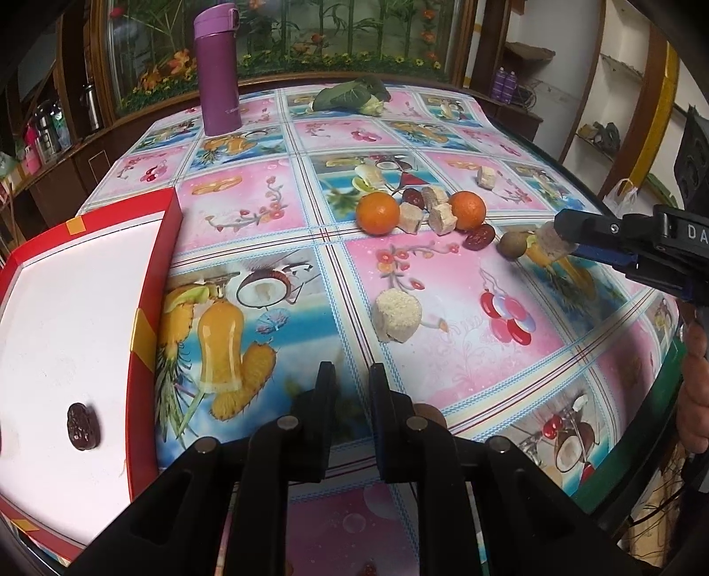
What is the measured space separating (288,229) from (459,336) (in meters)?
0.134

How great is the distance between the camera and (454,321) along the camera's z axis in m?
0.148

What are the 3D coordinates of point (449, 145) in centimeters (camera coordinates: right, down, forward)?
(13.9, -22.0, 32.7)

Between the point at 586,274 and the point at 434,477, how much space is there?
0.255 m

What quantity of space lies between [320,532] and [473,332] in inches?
5.07

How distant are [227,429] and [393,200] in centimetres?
16.7

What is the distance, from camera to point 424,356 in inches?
5.28

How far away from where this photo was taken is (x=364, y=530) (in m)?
0.082

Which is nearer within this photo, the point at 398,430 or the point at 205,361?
the point at 398,430

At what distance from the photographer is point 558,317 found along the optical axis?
15.5cm

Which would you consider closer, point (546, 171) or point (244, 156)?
point (244, 156)

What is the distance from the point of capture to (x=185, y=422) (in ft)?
0.337

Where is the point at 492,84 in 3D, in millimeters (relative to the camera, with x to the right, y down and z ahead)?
(761, -1161, 976)

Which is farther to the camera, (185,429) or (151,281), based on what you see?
(151,281)

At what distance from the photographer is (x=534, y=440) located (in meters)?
0.103

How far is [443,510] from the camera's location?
43 mm

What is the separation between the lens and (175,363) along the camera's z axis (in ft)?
0.395
